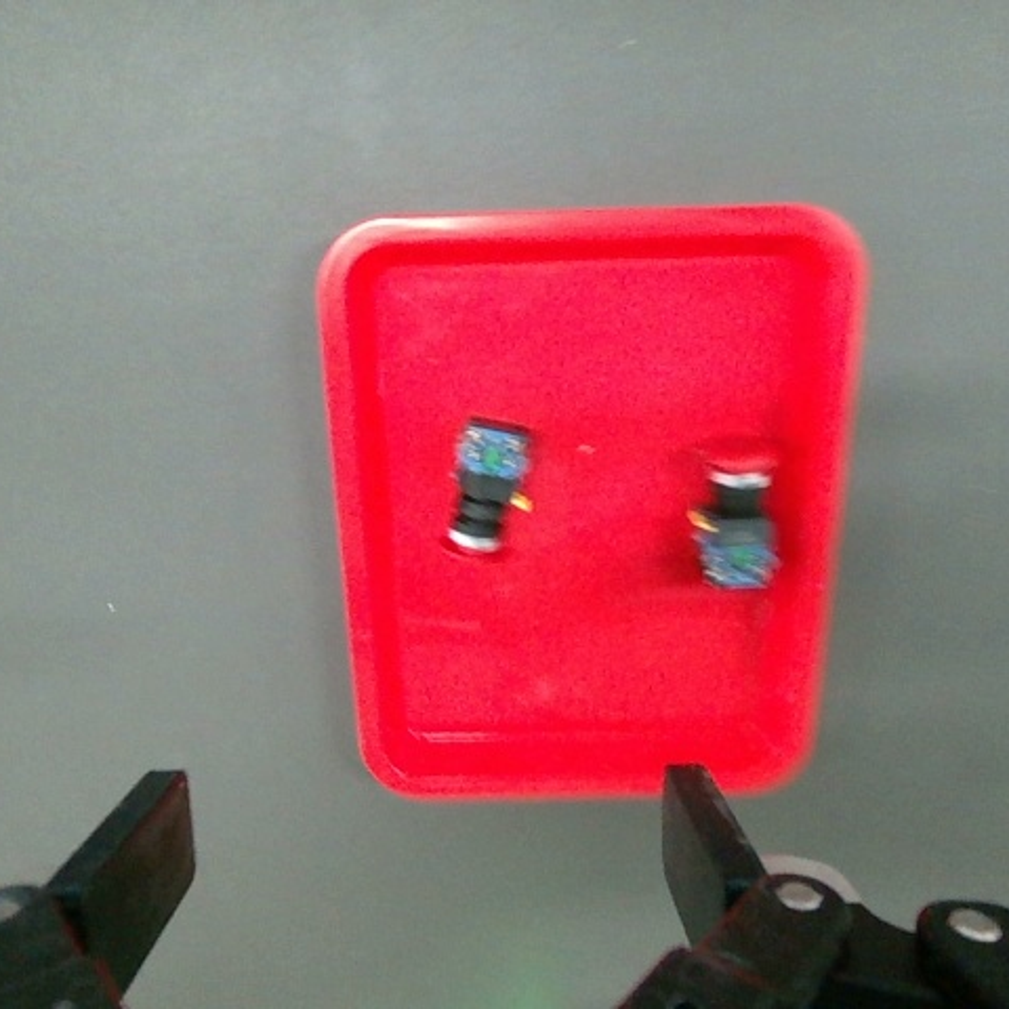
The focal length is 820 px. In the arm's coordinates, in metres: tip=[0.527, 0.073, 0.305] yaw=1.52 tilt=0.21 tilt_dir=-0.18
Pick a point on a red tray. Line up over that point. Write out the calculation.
Red tray: pixel (602, 358)
Spot straight below the gripper: (475, 478)
Error right in the picture ≈ 0.068 m
Error up in the picture ≈ 0.059 m
Picture right, in the arm's axes = (cos(yaw), sin(yaw)) = (cos(1.52), sin(1.52)) = (0.051, 0.999)
Picture up, in the arm's axes = (-sin(yaw), cos(yaw)) = (-0.999, 0.051)
Move = error right × picture right + error up × picture up = 0.068 × (0.051, 0.999) + 0.059 × (-0.999, 0.051) = (-0.055, 0.071) m
Target = tip + move = (0.527, 0.073) + (-0.055, 0.071) = (0.472, 0.144) m
Length of the move = √((-0.055)² + 0.071²) = 0.090 m
Already lined up (within 0.02 m)? 0.090 ≥ 0.02, so no
